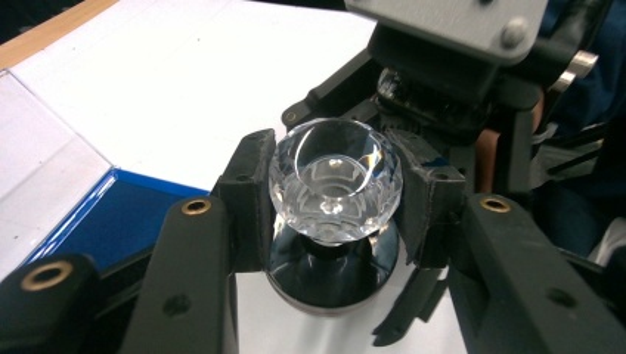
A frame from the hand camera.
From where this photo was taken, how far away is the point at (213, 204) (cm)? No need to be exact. About 8 cm
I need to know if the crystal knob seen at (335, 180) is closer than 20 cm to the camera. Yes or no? Yes
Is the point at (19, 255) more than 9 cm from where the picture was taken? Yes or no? Yes
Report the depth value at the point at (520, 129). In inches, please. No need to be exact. About 5 in
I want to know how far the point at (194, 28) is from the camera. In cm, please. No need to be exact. About 41 cm
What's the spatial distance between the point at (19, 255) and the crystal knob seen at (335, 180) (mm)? About 236 mm
